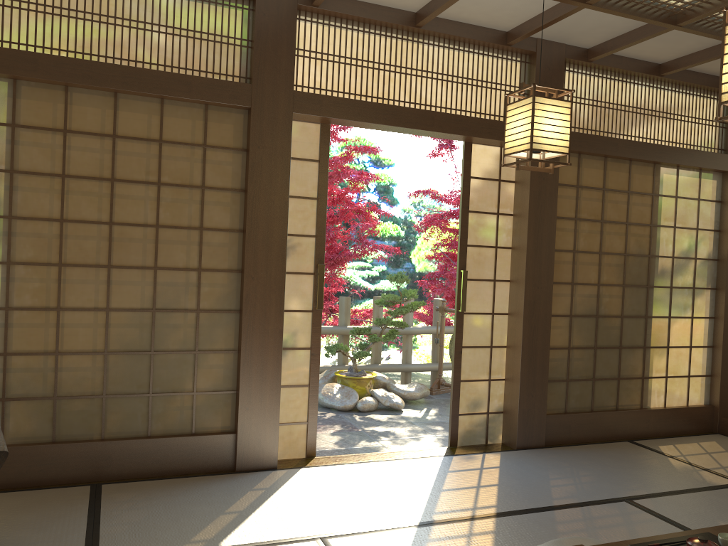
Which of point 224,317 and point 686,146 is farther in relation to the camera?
point 686,146

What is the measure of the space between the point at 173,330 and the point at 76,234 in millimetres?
774

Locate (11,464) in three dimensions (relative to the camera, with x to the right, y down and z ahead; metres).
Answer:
(-1.92, 1.05, 3.44)

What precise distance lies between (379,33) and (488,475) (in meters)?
2.97

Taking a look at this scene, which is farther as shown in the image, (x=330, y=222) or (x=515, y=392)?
(x=330, y=222)

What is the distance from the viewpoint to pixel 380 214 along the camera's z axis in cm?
809

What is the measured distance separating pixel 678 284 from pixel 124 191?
437 cm

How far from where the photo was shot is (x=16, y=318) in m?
3.47

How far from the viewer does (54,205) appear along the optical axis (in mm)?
3519

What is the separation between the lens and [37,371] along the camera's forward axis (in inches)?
138

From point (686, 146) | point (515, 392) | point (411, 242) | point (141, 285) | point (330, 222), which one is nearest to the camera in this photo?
point (141, 285)

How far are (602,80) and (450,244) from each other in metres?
4.37

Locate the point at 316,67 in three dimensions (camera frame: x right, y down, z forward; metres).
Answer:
(-0.31, -1.32, 4.04)

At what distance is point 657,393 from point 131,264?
4.23m

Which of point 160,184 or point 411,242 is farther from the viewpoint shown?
point 411,242

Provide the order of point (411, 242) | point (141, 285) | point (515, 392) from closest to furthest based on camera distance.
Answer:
point (141, 285), point (515, 392), point (411, 242)

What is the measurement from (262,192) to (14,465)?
205cm

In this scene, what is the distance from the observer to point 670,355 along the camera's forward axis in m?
5.27

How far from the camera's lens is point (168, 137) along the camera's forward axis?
3.73 m

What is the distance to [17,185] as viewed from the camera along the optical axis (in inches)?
136

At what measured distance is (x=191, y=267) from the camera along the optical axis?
12.5 ft

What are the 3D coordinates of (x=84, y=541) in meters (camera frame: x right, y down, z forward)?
(-1.26, 1.21, 2.85)

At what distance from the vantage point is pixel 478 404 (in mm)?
4715
